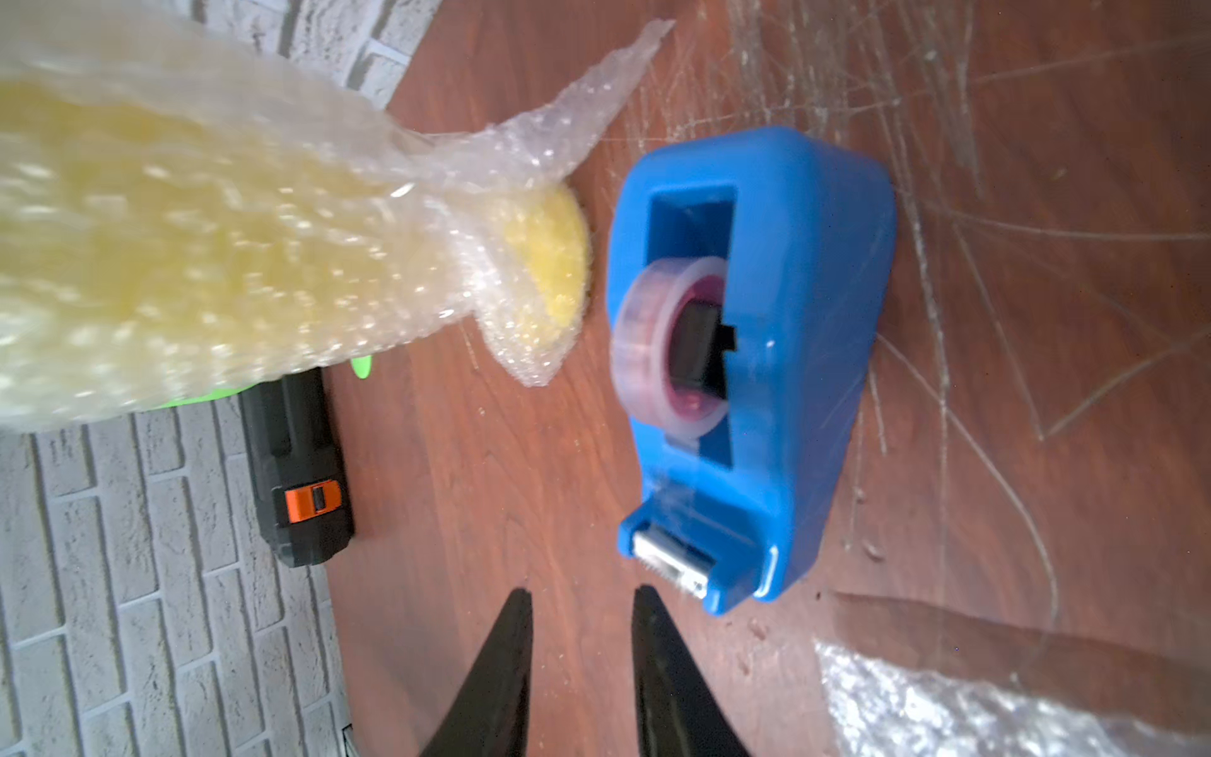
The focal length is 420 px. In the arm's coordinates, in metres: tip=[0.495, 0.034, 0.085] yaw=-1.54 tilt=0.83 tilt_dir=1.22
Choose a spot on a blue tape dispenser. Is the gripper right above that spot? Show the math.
Blue tape dispenser: at (754, 219)
Going straight down, the gripper lands at: (695, 554)
Gap right in the picture ≈ 0.015 m
Gap up in the picture ≈ 0.081 m
Picture right, in the arm's axes = (cos(yaw), sin(yaw)) = (cos(-1.54), sin(-1.54)) = (0.031, -1.000)
Picture up, in the arm's axes = (-sin(yaw), cos(yaw)) = (1.000, 0.031)
Move = gap right × picture right + gap up × picture up = 0.015 × (0.031, -1.000) + 0.081 × (1.000, 0.031) = (0.081, -0.012) m
Goal = tip + move = (0.495, 0.034) + (0.081, -0.012) = (0.576, 0.022) m
Distance to move = √(0.081² + (-0.012)²) = 0.082 m
Lined up (within 0.02 m)? 0.082 ≥ 0.02, so no
